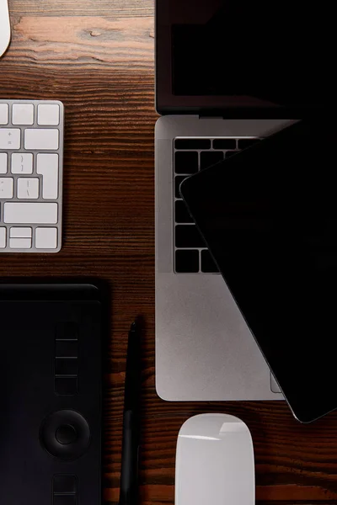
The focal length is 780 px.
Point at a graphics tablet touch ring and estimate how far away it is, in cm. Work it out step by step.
Position in the image: (65, 434)
Endpoints: (42, 422), (88, 446)
Size in pixels = sqrt((88 - 42)^2 + (446 - 422)^2) = 52 px
Real size: about 3.9 cm
Depth = focal length * real size / size in pixels = 780 * 3.9 / 52 = 58.5 cm
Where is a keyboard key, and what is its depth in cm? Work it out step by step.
Position in the image: (30, 213)
Endpoints: (3, 212), (56, 214)
Size in pixels = sqrt((56 - 3)^2 + (214 - 212)^2) = 53 px
Real size: about 4.0 cm
Depth = focal length * real size / size in pixels = 780 * 4.0 / 53 = 58.9 cm
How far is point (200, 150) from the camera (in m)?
0.585
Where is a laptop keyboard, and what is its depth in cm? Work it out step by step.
Position in the image: (182, 218)
Endpoints: (184, 272), (205, 139)
Size in pixels = sqrt((205 - 184)^2 + (272 - 139)^2) = 135 px
Real size: about 10.1 cm
Depth = focal length * real size / size in pixels = 780 * 10.1 / 135 = 58.4 cm
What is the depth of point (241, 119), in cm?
58.7
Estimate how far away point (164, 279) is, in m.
0.585
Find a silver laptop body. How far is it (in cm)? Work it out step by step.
Position in the image: (200, 297)
Endpoints: (188, 115), (211, 398)
Size in pixels = sqrt((211 - 188)^2 + (398 - 115)^2) = 284 px
Real size: about 21.3 cm
Depth = focal length * real size / size in pixels = 780 * 21.3 / 284 = 58.5 cm
